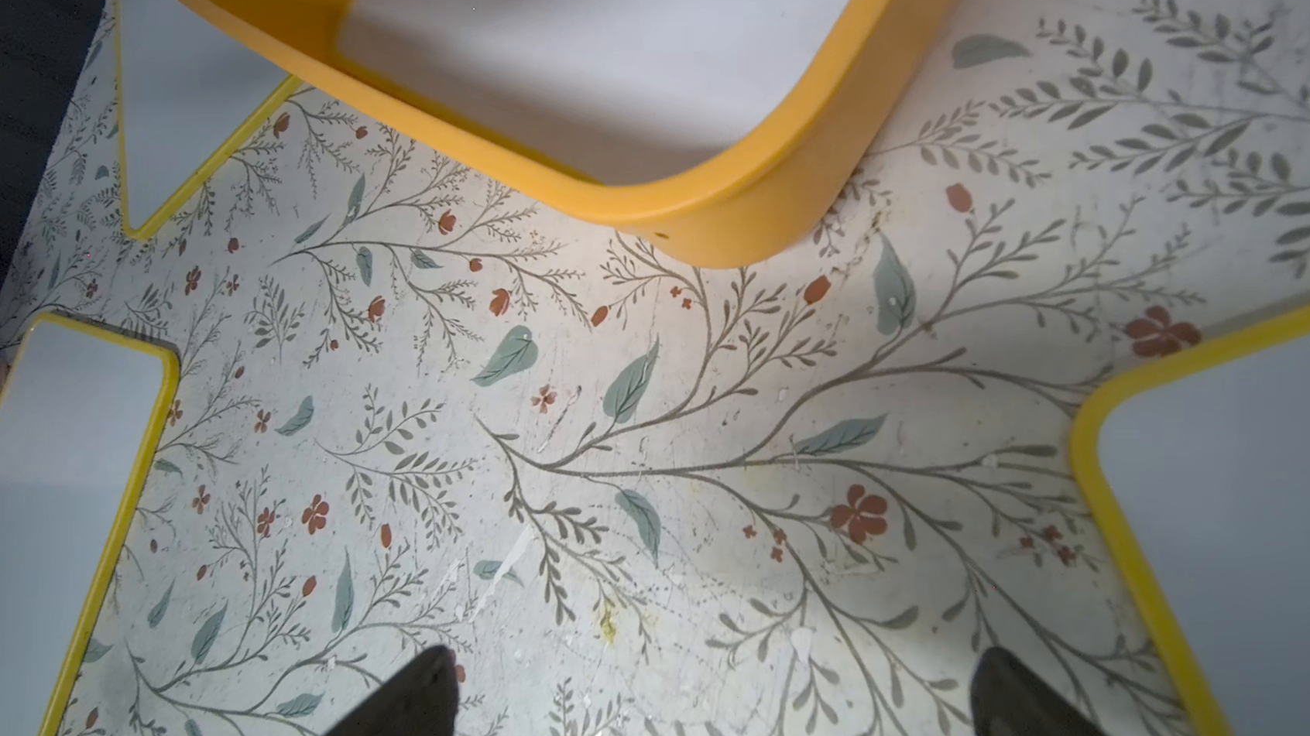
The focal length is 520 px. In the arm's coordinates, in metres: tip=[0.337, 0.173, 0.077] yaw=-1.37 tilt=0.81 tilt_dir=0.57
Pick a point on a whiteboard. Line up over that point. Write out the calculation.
Whiteboard: pixel (1297, 470)
Where the gripper would land: (802, 626)
Offset right in the image: about 0.120 m
Offset up in the image: about 0.039 m
Image right, in the arm's axes = (cos(yaw), sin(yaw)) = (cos(-1.37), sin(-1.37)) = (0.199, -0.980)
Image up, in the arm's axes = (-sin(yaw), cos(yaw)) = (0.980, 0.199)
Move = offset right * image right + offset up * image up = 0.120 * (0.199, -0.980) + 0.039 * (0.980, 0.199) = (0.062, -0.110) m
Goal = tip + move = (0.337, 0.173) + (0.062, -0.110) = (0.399, 0.063) m
Length of the move = sqrt(0.062^2 + (-0.110)^2) = 0.126 m
Lined up before moving (within 0.02 m)? 0.126 >= 0.02, so no
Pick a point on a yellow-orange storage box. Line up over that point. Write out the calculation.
Yellow-orange storage box: pixel (668, 76)
Where the gripper would land: (802, 626)
Offset right in the image: about -0.046 m
Offset up in the image: about 0.190 m
Image right, in the arm's axes = (cos(yaw), sin(yaw)) = (cos(-1.37), sin(-1.37)) = (0.199, -0.980)
Image up, in the arm's axes = (-sin(yaw), cos(yaw)) = (0.980, 0.199)
Move = offset right * image right + offset up * image up = -0.046 * (0.199, -0.980) + 0.190 * (0.980, 0.199) = (0.177, 0.083) m
Goal = tip + move = (0.337, 0.173) + (0.177, 0.083) = (0.514, 0.256) m
Length of the move = sqrt(0.177^2 + 0.083^2) = 0.195 m
Lined up before moving (within 0.02 m)? 0.195 >= 0.02, so no
